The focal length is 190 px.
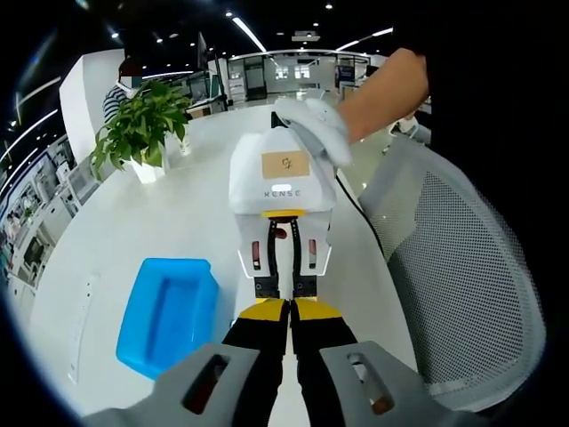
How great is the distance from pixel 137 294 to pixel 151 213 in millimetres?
278

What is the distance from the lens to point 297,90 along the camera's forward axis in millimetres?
5081

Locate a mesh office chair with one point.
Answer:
(453, 277)

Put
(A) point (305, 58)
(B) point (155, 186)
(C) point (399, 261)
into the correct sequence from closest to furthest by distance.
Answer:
(C) point (399, 261) → (B) point (155, 186) → (A) point (305, 58)

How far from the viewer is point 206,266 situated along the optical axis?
21.4 cm

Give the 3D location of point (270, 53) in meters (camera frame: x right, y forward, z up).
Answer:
(-0.543, 4.167, 4.889)

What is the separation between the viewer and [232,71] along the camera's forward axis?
4488mm

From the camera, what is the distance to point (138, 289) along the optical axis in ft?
0.612

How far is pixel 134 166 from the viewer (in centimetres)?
47.8

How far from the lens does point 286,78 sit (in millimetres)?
4813

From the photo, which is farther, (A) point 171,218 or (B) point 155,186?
(B) point 155,186

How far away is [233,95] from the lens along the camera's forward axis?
5.028 metres

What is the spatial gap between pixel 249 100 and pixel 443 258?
6.439 metres

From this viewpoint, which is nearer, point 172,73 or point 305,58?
point 172,73

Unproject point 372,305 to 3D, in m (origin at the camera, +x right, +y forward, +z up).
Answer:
(0.109, 0.208, -0.120)

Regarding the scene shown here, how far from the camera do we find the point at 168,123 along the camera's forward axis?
1.388 feet

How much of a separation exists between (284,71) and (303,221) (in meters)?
6.313

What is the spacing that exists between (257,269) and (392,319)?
0.184 metres
